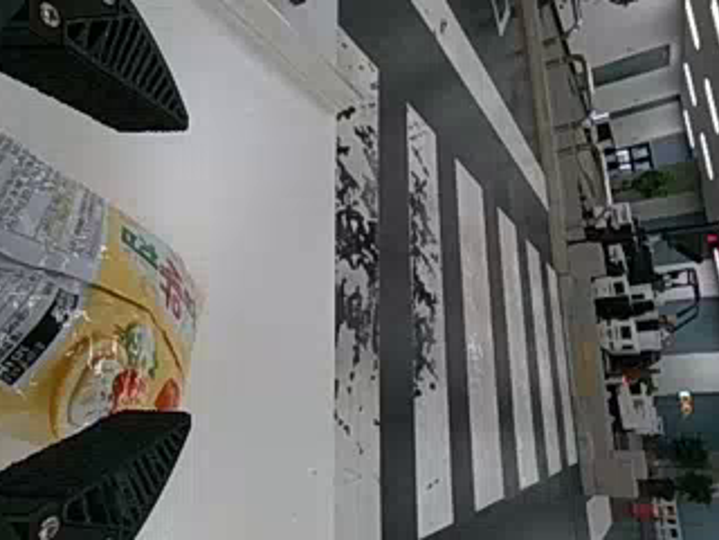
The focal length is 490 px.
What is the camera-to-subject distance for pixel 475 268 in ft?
11.055

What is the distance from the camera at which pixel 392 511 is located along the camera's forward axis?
2011 mm

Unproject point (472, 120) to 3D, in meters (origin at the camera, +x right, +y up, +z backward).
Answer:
(0.912, 1.201, -3.892)

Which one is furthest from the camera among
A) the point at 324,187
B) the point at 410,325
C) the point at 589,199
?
the point at 589,199

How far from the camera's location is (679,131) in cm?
1148.5

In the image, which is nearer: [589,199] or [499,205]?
[499,205]

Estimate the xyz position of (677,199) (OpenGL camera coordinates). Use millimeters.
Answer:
(7787, 1735, -11707)

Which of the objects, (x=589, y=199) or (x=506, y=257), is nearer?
(x=506, y=257)

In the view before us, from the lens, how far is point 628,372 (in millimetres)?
8193

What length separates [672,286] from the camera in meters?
10.089

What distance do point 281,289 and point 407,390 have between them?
6.233 feet

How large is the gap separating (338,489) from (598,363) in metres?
6.209

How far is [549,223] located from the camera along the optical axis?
6.129 meters

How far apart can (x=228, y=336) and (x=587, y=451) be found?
6.324 metres

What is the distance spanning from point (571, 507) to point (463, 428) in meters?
2.960

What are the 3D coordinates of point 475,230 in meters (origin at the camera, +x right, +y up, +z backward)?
(0.833, 0.283, -3.498)

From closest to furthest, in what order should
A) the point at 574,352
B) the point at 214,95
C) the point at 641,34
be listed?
the point at 214,95
the point at 574,352
the point at 641,34

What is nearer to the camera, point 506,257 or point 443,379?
point 443,379

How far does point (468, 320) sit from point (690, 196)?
11.343m

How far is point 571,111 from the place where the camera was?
27.051 feet

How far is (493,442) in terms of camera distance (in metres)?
3.169

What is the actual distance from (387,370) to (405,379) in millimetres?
166

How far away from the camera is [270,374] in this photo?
461 mm
